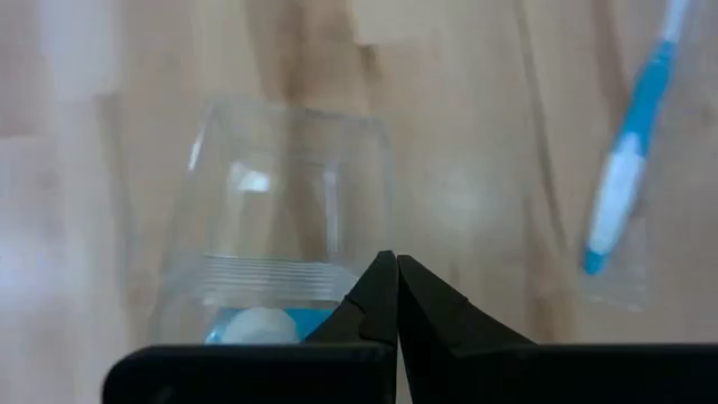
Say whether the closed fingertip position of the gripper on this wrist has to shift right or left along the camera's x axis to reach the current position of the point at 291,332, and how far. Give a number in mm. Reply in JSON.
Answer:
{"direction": "left", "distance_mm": 44}

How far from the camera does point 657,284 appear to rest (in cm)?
17.7

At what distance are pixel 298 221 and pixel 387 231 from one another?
0.046 meters

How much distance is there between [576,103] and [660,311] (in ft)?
0.363

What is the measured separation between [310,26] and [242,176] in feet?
0.290

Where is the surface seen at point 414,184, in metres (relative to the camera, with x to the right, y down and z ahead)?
(0.027, -0.011, 0.187)

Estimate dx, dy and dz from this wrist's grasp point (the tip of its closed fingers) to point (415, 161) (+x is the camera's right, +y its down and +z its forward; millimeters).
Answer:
(17, -42, 78)

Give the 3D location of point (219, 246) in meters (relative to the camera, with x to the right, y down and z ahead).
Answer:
(-0.076, 0.022, 0.192)

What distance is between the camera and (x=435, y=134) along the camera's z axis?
0.615 feet

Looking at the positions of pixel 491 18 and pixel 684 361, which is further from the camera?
pixel 491 18

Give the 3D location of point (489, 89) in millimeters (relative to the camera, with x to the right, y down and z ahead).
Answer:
(66, -60, 187)

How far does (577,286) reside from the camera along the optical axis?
0.590 feet

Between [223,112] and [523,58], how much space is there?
160 mm

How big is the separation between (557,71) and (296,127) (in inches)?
5.42

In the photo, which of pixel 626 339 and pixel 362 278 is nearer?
pixel 362 278

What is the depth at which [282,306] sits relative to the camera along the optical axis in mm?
186

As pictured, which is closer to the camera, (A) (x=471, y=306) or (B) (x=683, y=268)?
(A) (x=471, y=306)

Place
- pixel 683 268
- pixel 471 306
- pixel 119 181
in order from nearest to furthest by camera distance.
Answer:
1. pixel 471 306
2. pixel 683 268
3. pixel 119 181

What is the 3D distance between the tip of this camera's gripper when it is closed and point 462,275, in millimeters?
86

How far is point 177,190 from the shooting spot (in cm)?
19.5

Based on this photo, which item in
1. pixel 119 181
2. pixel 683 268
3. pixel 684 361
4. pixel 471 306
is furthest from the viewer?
pixel 119 181

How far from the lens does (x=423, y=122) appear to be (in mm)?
188

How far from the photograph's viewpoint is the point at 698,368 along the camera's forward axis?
3.5 cm

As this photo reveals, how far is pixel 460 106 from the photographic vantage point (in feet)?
0.614

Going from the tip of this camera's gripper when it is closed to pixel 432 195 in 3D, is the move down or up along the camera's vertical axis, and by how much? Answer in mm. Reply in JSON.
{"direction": "up", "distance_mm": 24}

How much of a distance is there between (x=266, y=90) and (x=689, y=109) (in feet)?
0.708

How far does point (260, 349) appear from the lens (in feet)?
0.117
